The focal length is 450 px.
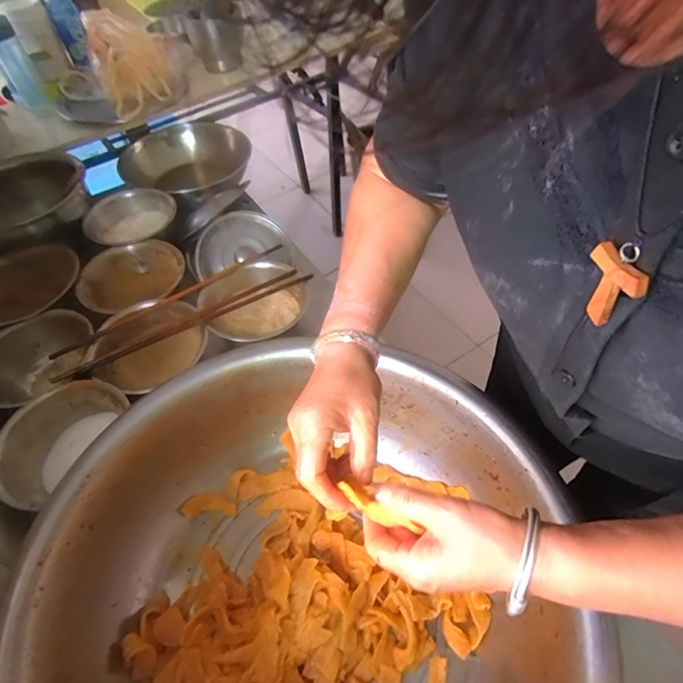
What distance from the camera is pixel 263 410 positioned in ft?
2.068

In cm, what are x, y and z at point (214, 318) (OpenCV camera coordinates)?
(-21.1, -3.8, 74.1)

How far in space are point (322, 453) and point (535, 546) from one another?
153 mm

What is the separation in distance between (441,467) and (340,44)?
4.743ft

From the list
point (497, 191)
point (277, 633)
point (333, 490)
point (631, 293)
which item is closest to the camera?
point (631, 293)

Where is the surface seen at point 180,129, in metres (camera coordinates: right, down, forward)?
(-0.406, -0.535, 1.138)

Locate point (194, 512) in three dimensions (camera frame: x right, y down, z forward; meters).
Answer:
(-0.201, 0.234, 0.607)

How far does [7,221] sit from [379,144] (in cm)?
87.7

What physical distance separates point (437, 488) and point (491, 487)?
9.1 cm

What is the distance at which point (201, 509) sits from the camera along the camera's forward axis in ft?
2.007

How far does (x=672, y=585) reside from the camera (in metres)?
0.259

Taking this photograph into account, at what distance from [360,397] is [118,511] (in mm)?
367

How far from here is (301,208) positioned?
215.9 cm

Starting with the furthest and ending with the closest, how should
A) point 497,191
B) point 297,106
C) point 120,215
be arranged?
point 297,106, point 120,215, point 497,191

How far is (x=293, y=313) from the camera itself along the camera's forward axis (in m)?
0.788

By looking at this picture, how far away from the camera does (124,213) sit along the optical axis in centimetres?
96.4

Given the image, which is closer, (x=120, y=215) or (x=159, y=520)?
(x=159, y=520)

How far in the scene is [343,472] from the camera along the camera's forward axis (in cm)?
36.7

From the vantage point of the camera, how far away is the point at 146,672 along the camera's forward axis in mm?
494

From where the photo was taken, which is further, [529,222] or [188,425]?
[188,425]

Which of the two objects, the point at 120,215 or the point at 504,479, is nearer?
the point at 504,479

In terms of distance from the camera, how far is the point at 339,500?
0.330 m

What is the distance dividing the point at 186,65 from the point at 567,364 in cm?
136.6
